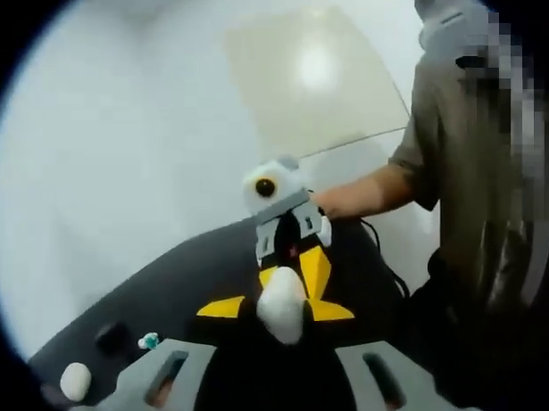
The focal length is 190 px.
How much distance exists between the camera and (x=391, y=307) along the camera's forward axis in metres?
0.102

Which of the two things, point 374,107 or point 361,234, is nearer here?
point 361,234

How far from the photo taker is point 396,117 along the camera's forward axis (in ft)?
1.882

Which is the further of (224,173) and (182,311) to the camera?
(224,173)

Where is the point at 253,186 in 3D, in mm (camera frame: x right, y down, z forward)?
(-24, -22, 220)

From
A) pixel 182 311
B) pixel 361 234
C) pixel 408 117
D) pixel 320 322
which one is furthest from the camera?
pixel 408 117

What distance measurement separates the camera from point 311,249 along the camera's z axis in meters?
0.163

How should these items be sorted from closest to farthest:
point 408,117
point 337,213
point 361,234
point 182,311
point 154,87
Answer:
point 182,311, point 361,234, point 337,213, point 408,117, point 154,87

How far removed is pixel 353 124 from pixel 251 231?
52.6cm

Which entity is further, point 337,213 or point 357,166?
point 357,166

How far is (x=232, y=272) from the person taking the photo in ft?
0.888

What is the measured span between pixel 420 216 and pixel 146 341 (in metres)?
0.886

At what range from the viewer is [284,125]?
65.6 centimetres

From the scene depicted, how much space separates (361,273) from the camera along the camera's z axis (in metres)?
0.158

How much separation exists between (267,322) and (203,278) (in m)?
0.223

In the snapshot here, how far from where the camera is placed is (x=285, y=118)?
64.9 centimetres

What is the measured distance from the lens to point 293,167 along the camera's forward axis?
0.230 meters

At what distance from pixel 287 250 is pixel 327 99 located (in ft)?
2.039

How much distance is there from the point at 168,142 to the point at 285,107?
53.9cm

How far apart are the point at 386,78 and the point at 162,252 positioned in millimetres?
1167

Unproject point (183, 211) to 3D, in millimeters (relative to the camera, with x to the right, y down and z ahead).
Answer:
(-419, 26, 801)

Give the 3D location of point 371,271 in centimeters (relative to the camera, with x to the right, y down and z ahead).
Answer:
(9.2, 6.1, 15.3)

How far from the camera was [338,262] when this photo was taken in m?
0.194
